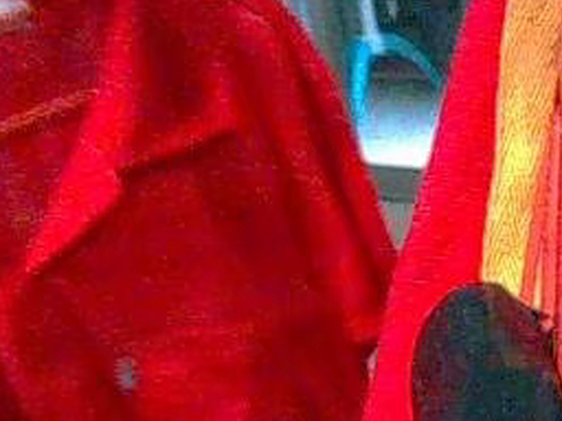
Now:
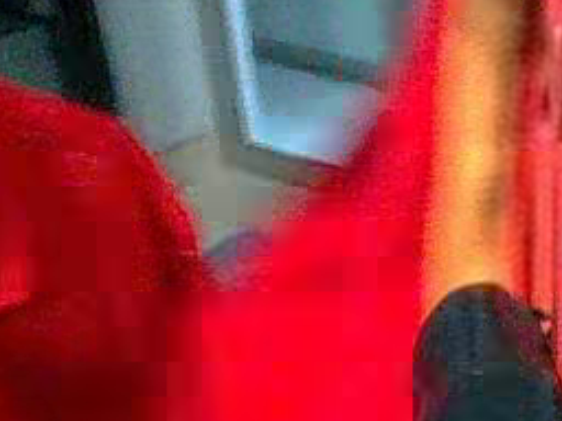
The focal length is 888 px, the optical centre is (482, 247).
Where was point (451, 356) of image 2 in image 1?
on the gripper
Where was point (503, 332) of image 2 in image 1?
on the gripper
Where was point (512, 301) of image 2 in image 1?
on the gripper
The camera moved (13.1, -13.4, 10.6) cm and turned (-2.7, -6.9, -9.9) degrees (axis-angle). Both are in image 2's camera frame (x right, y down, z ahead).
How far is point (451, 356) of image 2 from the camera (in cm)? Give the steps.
Same point in image 1: it moves with the camera, so can't triangulate
Depth by eye ≈ 7.9 cm
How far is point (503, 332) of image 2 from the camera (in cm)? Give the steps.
Same point in image 1: it moves with the camera, so can't triangulate
Depth by eye ≈ 8.2 cm
